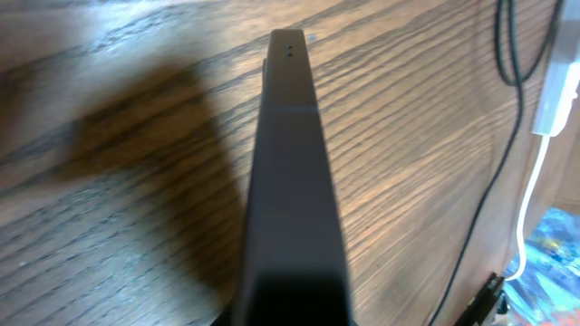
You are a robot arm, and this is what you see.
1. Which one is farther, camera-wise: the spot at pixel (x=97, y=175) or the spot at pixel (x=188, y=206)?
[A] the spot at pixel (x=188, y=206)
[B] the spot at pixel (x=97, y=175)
[A] the spot at pixel (x=188, y=206)
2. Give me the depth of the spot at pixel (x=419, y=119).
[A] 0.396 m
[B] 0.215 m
[B] 0.215 m
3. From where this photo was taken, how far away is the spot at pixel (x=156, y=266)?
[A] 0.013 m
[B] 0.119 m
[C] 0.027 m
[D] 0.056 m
[B] 0.119 m
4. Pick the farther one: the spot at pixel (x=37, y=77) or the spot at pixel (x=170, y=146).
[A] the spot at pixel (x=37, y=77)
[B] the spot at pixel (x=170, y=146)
[B] the spot at pixel (x=170, y=146)
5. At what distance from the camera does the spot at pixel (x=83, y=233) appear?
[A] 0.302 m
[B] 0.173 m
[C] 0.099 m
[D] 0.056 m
[C] 0.099 m
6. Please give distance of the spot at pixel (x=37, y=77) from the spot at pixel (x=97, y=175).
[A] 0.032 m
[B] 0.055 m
[A] 0.032 m
